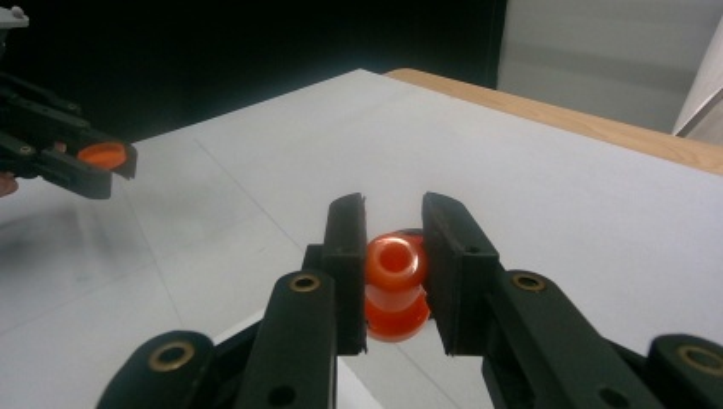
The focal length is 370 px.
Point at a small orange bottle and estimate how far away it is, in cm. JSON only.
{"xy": [394, 302], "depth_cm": 9.5}
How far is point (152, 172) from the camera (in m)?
0.396
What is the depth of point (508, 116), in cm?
42.3
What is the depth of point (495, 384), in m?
0.070
